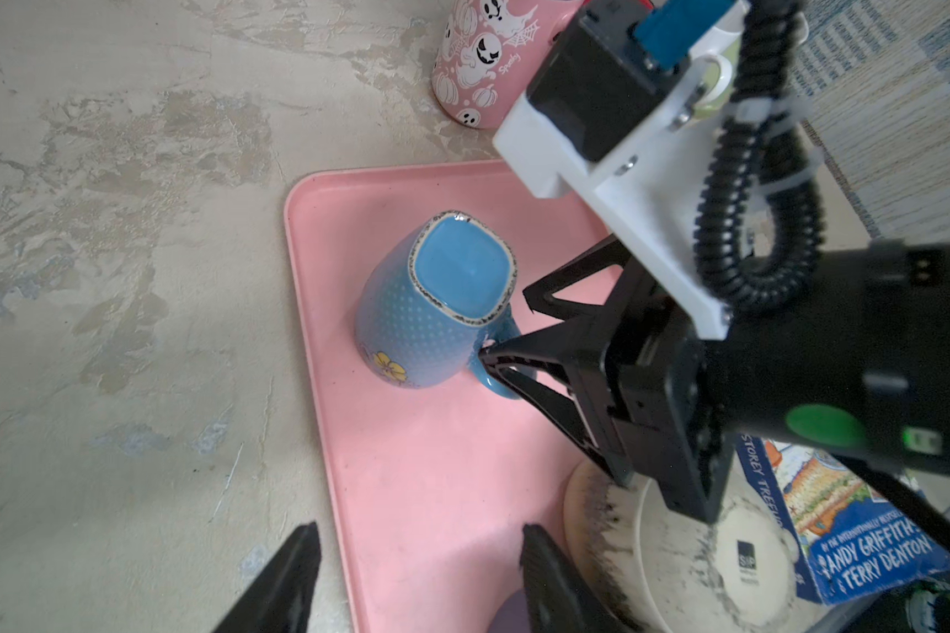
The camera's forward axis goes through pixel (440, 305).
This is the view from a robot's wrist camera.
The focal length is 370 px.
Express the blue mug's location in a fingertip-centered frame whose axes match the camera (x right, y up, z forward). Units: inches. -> (0.2, 1.8, 2.7)
